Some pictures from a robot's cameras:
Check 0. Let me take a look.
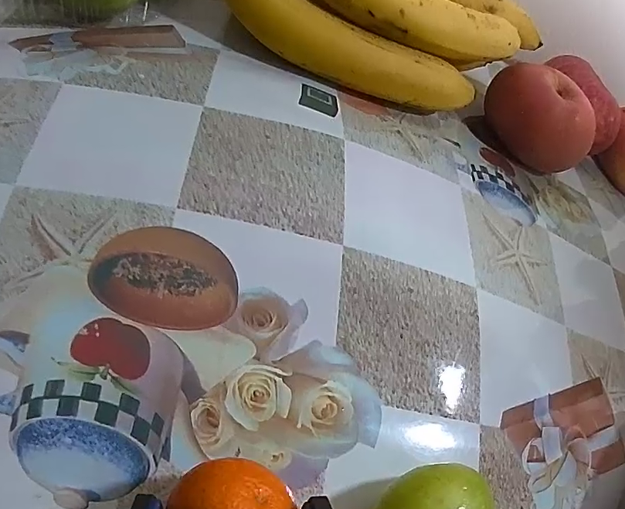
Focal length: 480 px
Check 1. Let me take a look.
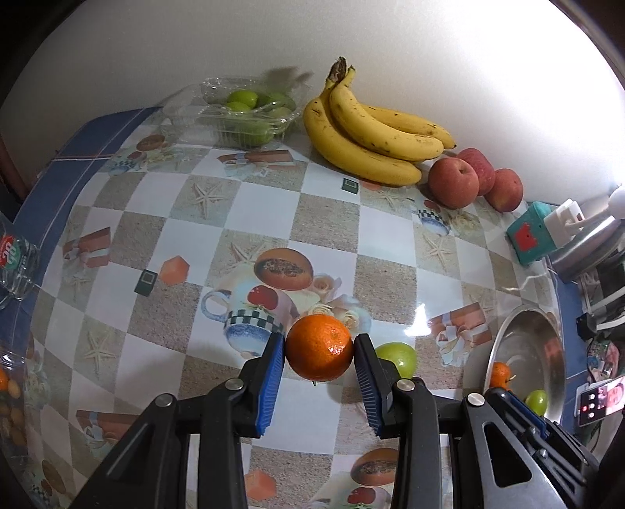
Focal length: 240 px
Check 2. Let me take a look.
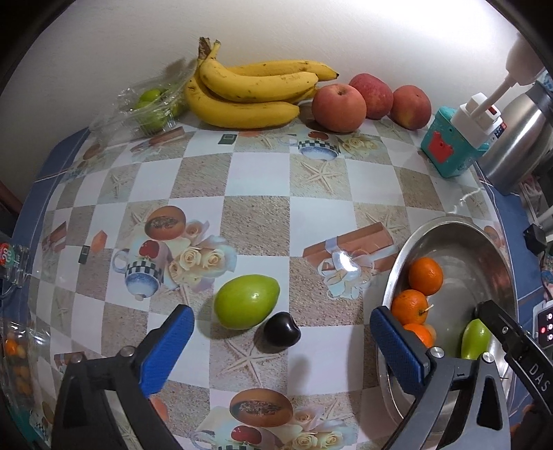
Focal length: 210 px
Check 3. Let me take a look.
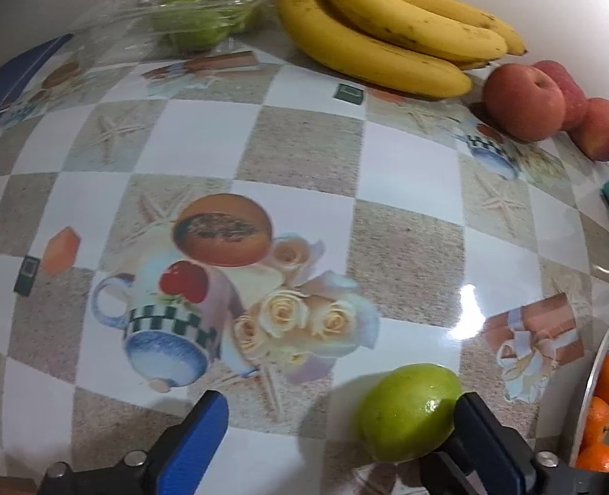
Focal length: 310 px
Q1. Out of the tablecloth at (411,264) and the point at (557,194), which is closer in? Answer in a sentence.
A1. Checking the tablecloth at (411,264) against the point at (557,194), the one with less depth is the tablecloth at (411,264).

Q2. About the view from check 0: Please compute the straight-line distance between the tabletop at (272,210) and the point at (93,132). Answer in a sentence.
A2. Measured in 3D, the distance from the tabletop at (272,210) to the point at (93,132) is 8.4cm.

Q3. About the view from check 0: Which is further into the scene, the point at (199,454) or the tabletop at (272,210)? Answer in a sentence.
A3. From the camera's viewpoint, the farther of the point at (199,454) and the tabletop at (272,210) is the tabletop at (272,210).

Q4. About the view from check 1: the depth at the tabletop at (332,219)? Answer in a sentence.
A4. The camera's distance to the tabletop at (332,219) comes out to 24.4cm.

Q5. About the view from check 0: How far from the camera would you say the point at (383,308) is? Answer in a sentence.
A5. Looking through the camera, the point at (383,308) is about 18.8cm away.

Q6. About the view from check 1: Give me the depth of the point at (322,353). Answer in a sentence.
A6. In camera coordinates, the point at (322,353) has a depth of 11.1cm.

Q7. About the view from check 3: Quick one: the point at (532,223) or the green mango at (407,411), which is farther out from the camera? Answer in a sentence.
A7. Comparing how far the green mango at (407,411) and the point at (532,223) are from the camera, the farther is the point at (532,223).

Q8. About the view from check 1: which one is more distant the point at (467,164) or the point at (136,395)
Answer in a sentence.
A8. Of the point at (467,164) and the point at (136,395), the more remote from the camera is the point at (467,164).

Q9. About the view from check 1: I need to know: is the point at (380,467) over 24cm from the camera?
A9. nope

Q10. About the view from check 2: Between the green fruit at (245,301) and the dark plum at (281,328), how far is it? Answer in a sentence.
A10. The vector from the dark plum at (281,328) to the green fruit at (245,301) has a length of 3.4cm.

